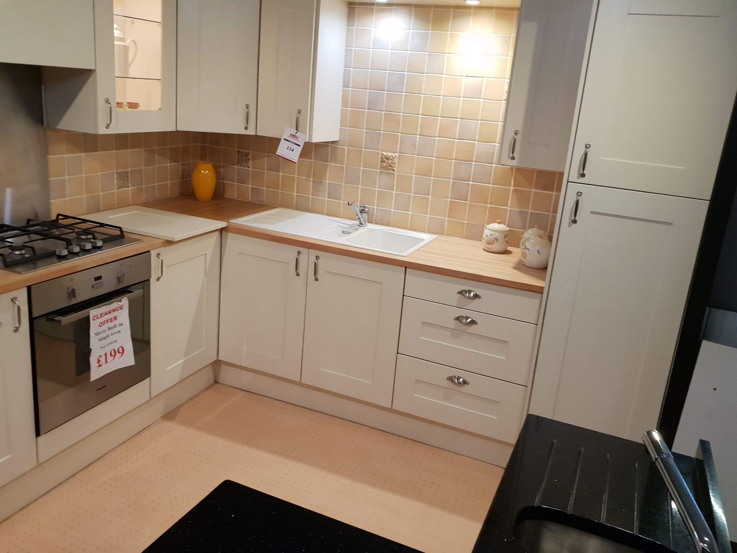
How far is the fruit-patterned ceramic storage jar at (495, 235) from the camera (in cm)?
292.2
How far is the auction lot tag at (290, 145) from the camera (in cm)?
308.8
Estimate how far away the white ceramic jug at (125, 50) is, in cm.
255.7
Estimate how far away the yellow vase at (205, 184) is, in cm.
345.1
